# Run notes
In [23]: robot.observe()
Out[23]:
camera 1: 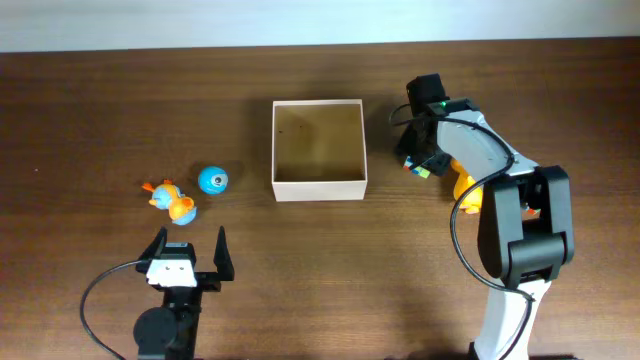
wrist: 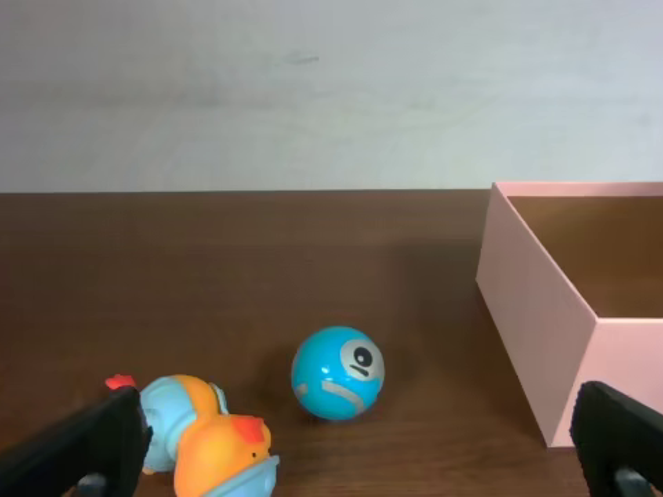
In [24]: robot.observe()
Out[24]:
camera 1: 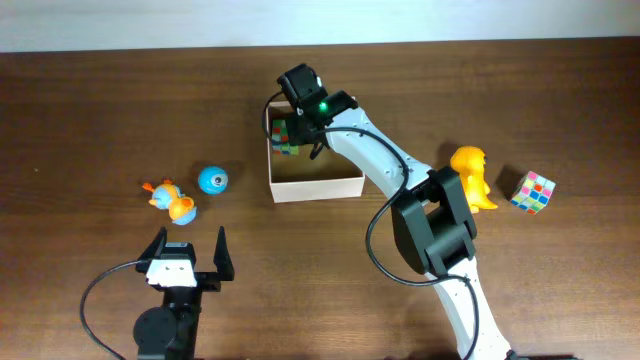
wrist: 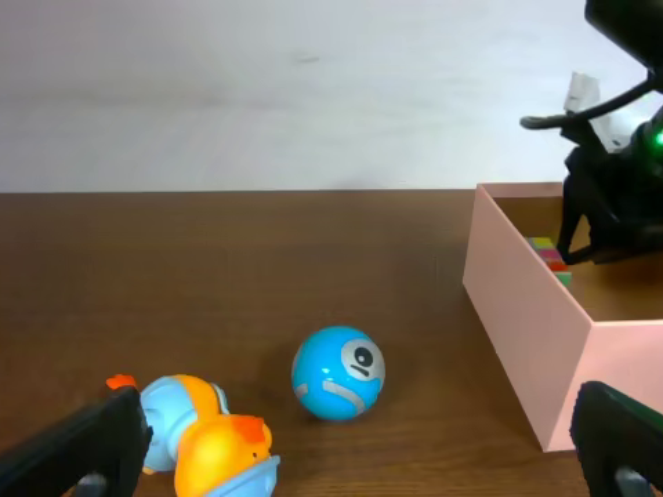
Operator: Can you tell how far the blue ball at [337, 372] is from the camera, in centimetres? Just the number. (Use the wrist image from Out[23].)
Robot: 25.9
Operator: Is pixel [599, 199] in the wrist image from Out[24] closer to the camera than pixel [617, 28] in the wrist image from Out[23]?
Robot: yes
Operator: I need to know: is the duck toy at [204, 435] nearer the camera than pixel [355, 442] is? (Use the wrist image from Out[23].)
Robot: yes
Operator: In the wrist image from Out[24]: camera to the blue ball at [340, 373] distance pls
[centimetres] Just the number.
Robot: 25.9
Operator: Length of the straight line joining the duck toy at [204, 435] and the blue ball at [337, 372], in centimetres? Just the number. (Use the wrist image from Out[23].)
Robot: 7.7
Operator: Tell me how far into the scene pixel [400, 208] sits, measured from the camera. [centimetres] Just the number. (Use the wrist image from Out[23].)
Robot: 56.8
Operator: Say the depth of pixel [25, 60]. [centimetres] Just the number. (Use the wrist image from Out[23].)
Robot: 54.6
